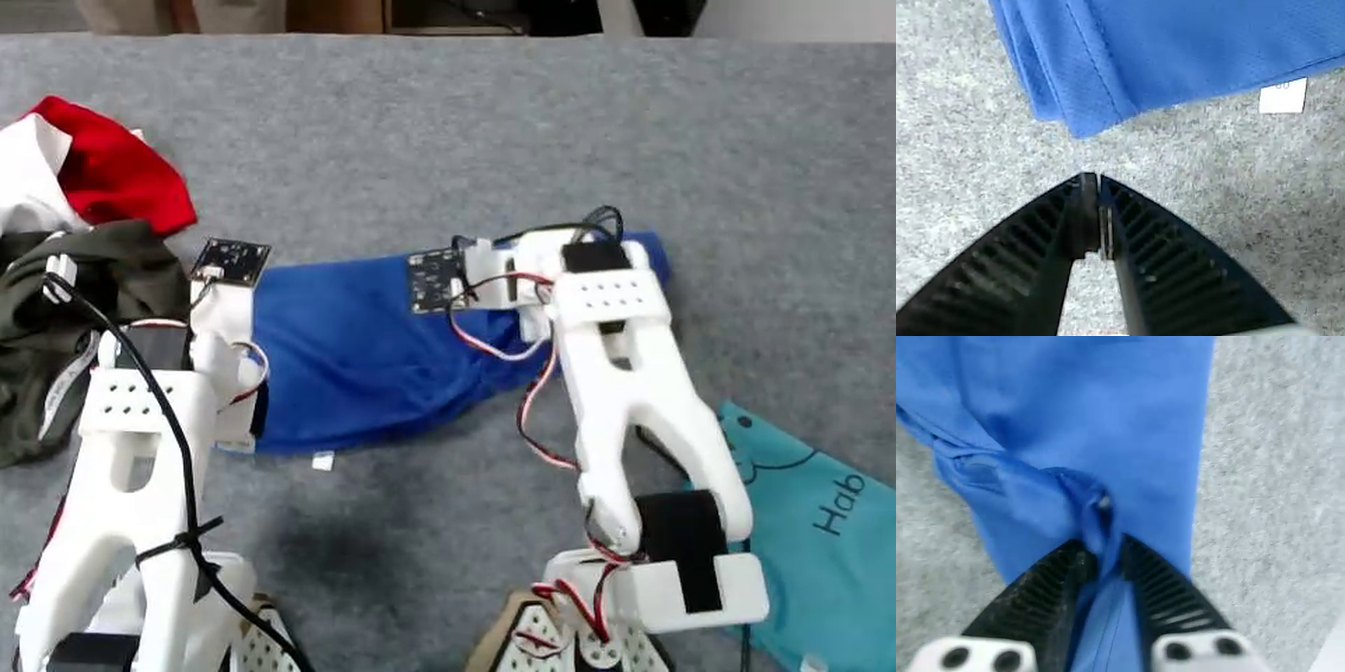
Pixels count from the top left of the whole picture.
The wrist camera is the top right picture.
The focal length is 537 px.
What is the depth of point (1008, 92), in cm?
17.5
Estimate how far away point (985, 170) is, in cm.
18.6
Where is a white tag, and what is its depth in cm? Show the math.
Position in the image: (1284, 96)
Endpoints: (1260, 97), (1305, 95)
Span in pixels = sqrt((1305 - 1260)**2 + (97 - 95)**2) = 45 px
Physical span ~ 1.4 cm
Depth = focal length * physical span / span in pixels = 537 * 1.4 / 45 = 16.7 cm
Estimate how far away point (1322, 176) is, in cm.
18.2
